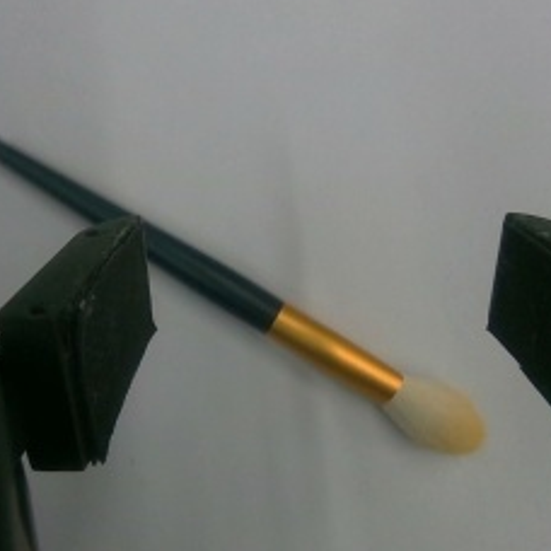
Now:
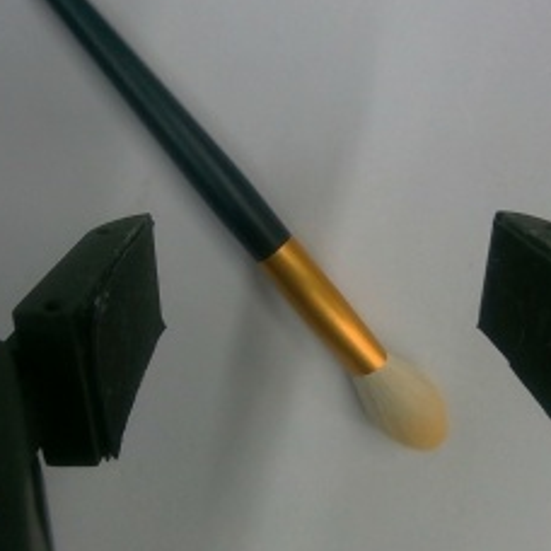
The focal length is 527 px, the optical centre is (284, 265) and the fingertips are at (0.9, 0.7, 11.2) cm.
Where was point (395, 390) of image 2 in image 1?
[422, 403]
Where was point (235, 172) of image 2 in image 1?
[220, 266]
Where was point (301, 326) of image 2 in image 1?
[317, 375]
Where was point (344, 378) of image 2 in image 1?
[373, 409]
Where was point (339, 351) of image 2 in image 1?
[359, 386]
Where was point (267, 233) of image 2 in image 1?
[263, 306]
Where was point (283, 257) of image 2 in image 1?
[284, 322]
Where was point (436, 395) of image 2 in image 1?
[460, 395]
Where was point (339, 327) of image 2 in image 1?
[351, 363]
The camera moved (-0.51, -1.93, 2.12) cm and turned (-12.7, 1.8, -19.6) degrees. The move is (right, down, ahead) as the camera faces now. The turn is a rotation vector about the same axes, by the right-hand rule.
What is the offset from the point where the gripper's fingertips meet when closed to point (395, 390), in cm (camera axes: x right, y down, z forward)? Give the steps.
Same point in image 1: (422, 403)
Lens distortion: small
Without the rotation = (422, 403) rotated by (12.7, -1.8, 19.6) degrees = (367, 318)
Disparity in y = 318 - 390 = -72 px
Pixels from centre = 318 - 265 = 53 px
Depth = (focal length × move down - pixels from centre × move ahead) / disparity = (527 × (-1.93) - 53 × 2.12) / (-72) = (-1017.11 - 112.36) / (-72) = -1129.47 / (-72) = 15.7 cm
Right of the camera = (x - centre x) × depth / focal length = (395 - 284) × 15.7 / 527 = 3.3 cm
Down from the camera = (y - centre y) × depth / focal length = (390 - 265) × 15.7 / 527 = 3.7 cm
Offset = (right, down, depth) - fingertips = (3.3, 3.7, 15.7) - (0.9, 0.7, 11.2) = (2.4, 3.0, 4.5) cm
Would closing now pinch that exact spot? no
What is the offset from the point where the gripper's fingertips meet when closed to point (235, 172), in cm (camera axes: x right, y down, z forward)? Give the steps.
Same point in image 1: (220, 266)
Lens distortion: small
Without the rotation = (220, 266) rotated by (12.7, -1.8, 19.6) degrees = (225, 124)
Disparity in y = 124 - 172 = -48 px
Pixels from centre = 124 - 265 = -141 px
Depth = (focal length × move down - pixels from centre × move ahead) / disparity = (527 × (-1.93) - (-141) × 2.12) / (-48) = (-1017.11 - (-298.92)) / (-48) = -718.19 / (-48) = 15.0 cm
Right of the camera = (x - centre x) × depth / focal length = (235 - 284) × 15.0 / 527 = -1.4 cm
Down from the camera = (y - centre y) × depth / focal length = (172 - 265) × 15.0 / 527 = -2.6 cm
Offset = (right, down, depth) - fingertips = (-1.4, -2.6, 15.0) - (0.9, 0.7, 11.2) = (-2.3, -3.3, 3.8) cm
Would closing now pinch that exact spot? no
